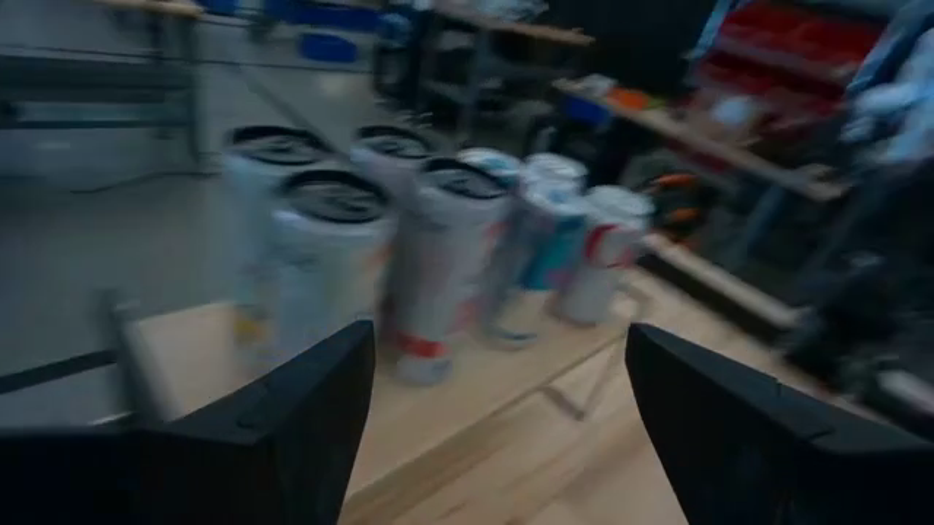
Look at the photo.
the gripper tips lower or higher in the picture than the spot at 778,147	lower
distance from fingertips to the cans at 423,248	7.2 inches
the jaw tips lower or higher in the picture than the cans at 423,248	lower
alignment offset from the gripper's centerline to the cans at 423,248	1.5 inches to the left and 1.3 inches down
